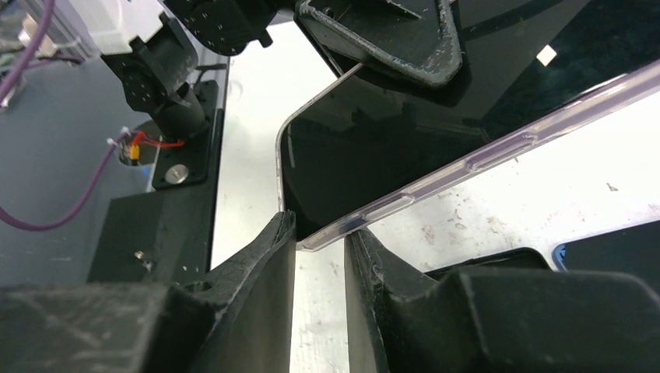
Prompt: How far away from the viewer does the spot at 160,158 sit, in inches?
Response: 17.5

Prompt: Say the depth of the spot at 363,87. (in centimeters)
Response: 13.9

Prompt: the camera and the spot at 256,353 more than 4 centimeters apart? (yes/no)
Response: yes

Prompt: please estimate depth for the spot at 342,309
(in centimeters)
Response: 30.7

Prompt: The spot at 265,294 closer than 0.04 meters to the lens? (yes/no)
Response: no

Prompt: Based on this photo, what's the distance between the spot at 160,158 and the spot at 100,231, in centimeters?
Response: 11.4

